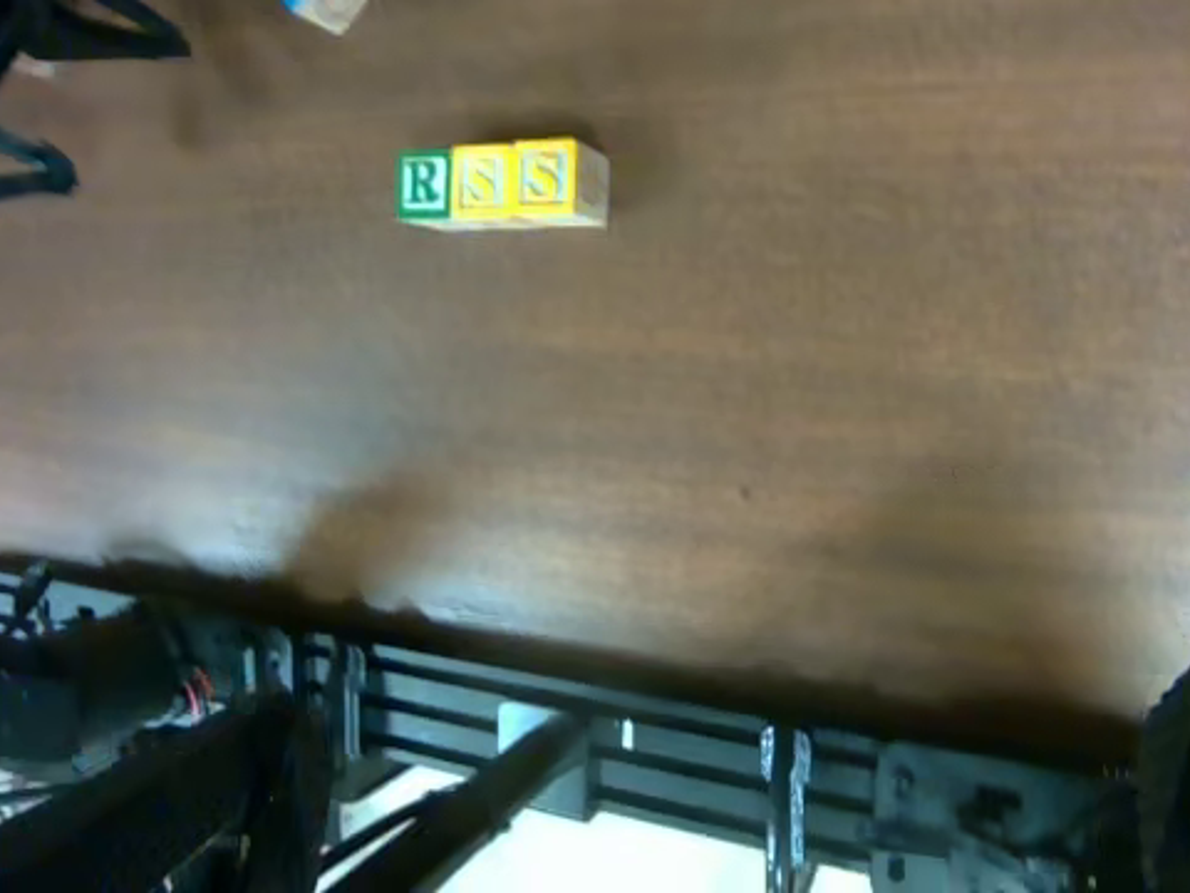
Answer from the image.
the yellow-faced block at x=561, y=199 aperture needed = 3.8 centimetres.
the yellow-faced block at x=561, y=199 depth value = 33.7 centimetres.
